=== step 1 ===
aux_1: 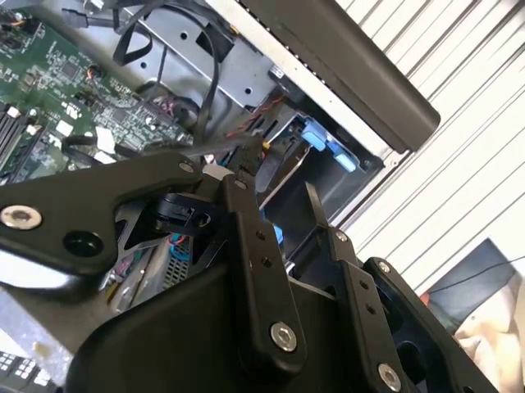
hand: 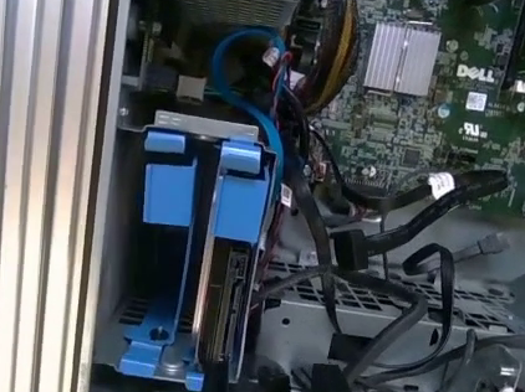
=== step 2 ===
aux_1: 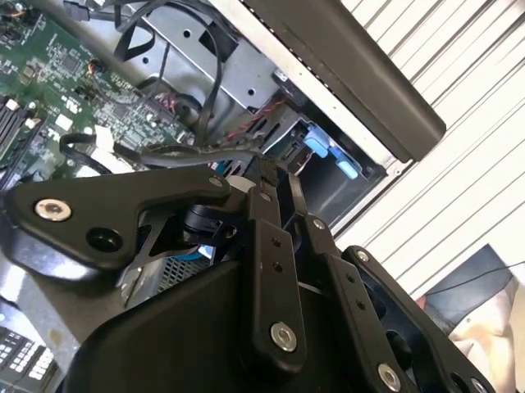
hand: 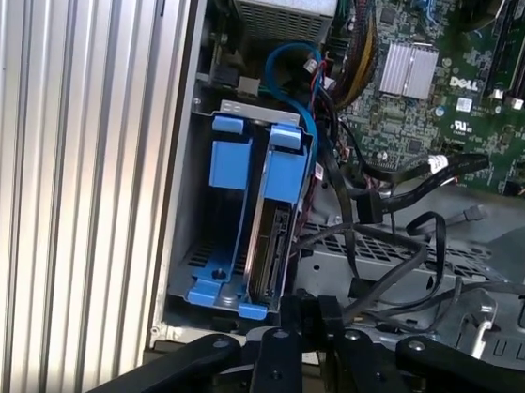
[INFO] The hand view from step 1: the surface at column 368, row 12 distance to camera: 13.3 inches
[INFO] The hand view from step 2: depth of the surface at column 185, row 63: 7.4 inches
